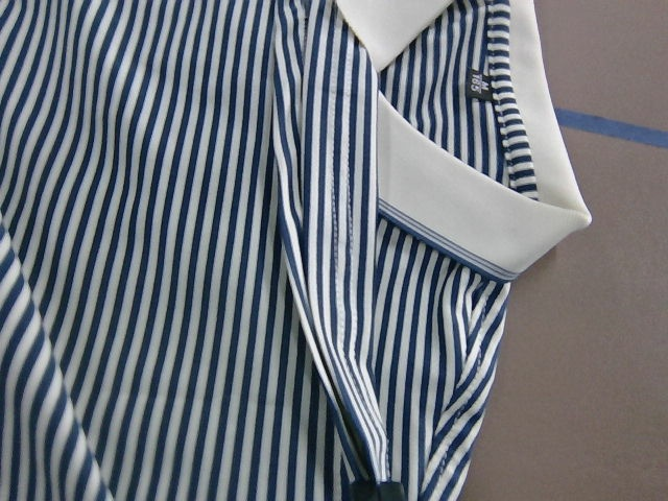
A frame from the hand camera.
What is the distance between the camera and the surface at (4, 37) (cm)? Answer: 20.3
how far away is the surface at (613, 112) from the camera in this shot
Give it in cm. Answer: 24.4
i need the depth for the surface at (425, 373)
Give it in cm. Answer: 18.4
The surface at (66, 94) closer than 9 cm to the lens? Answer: no
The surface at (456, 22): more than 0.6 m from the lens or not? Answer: no
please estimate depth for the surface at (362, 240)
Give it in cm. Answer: 19.1
